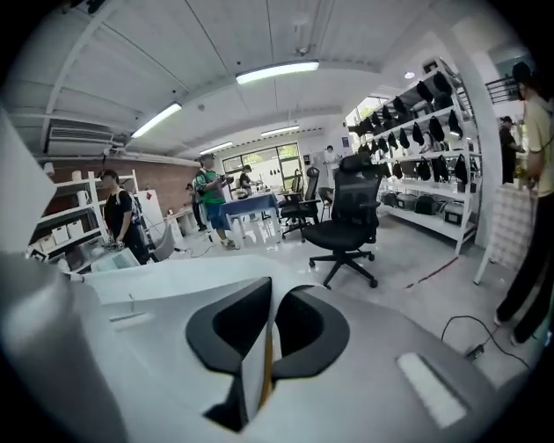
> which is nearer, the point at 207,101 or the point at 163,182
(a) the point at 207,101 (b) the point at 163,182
a
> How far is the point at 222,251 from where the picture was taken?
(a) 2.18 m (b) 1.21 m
a
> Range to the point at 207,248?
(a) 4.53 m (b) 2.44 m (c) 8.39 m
b
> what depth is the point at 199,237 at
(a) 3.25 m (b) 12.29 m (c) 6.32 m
a
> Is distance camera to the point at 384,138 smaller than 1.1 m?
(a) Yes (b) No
b
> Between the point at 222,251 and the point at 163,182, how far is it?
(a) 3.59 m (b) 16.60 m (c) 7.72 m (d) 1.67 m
a
